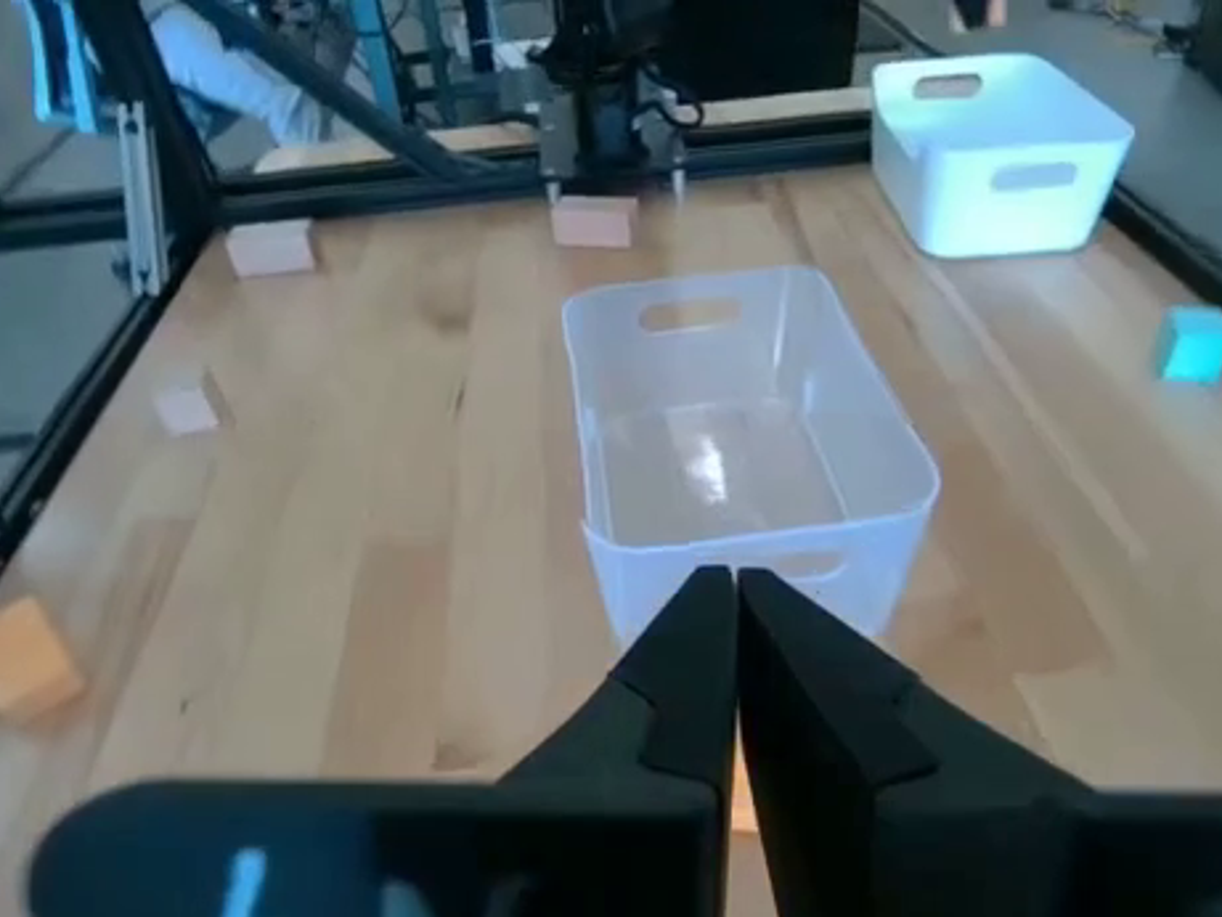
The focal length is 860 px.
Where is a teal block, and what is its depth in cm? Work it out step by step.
Pixel: (1199, 343)
Edge pixels: (1198, 306), (1198, 382)
Span in pixels = 382 - 306 = 76 px
True span ≈ 4.4 cm
Distance from the camera = focal length * true span / span in pixels = 860 * 4.4 / 76 = 49.8 cm
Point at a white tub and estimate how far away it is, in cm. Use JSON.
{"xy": [1003, 155], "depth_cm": 56.8}
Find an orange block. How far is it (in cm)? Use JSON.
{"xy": [22, 655], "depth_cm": 37.1}
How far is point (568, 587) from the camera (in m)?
0.41
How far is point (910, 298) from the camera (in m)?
0.58
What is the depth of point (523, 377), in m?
0.54
